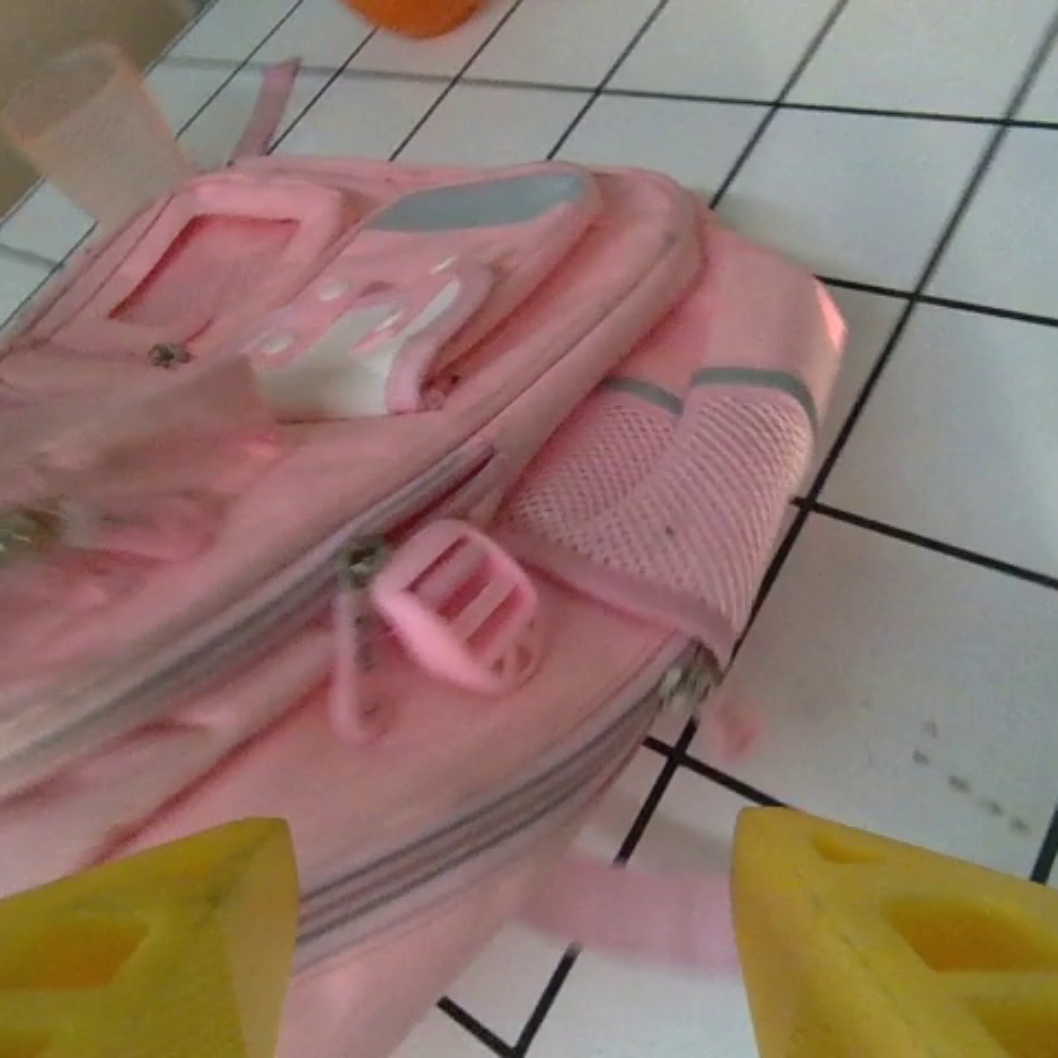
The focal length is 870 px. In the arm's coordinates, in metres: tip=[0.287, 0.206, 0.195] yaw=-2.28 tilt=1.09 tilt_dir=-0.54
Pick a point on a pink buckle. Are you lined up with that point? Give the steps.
Pink buckle: pixel (457, 607)
Spot straight below the gripper: (718, 1023)
Offset right in the picture: about -0.031 m
Offset up in the picture: about 0.071 m
Picture right, in the arm's axes = (cos(yaw), sin(yaw)) = (cos(-2.28), sin(-2.28)) = (-0.651, -0.759)
Picture up, in the arm's axes = (-sin(yaw), cos(yaw)) = (0.759, -0.651)
Move = offset right * picture right + offset up * picture up = -0.031 * (-0.651, -0.759) + 0.071 * (0.759, -0.651) = (0.074, -0.023) m
Goal = tip + move = (0.287, 0.206) + (0.074, -0.023) = (0.361, 0.183) m
Distance to move = sqrt(0.074^2 + (-0.023)^2) = 0.077 m
Lined up (within 0.02 m)? 0.077 >= 0.02, so no
